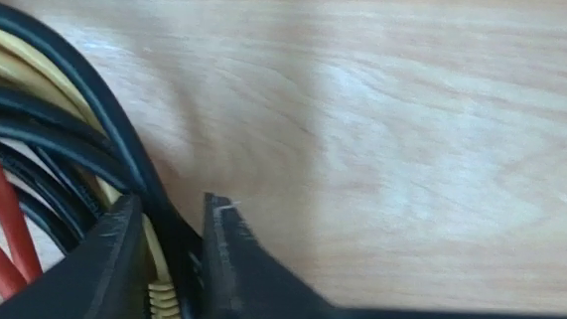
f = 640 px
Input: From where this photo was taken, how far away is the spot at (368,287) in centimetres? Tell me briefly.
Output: Close to 16.5 centimeters.
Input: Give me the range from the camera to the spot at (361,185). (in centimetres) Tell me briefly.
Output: It's about 16.0 centimeters away.
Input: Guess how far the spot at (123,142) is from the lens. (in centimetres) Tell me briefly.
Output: It's roughly 13.7 centimeters from the lens.
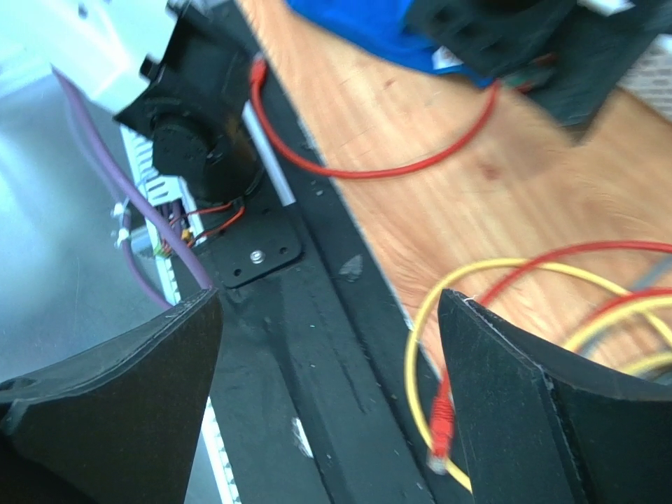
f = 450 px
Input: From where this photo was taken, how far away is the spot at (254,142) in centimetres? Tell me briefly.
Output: Close to 42.3 centimeters.
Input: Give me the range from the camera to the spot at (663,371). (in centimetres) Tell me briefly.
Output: It's about 27.9 centimeters away.
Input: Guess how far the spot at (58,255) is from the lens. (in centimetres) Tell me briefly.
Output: It's roughly 40.4 centimeters from the lens.
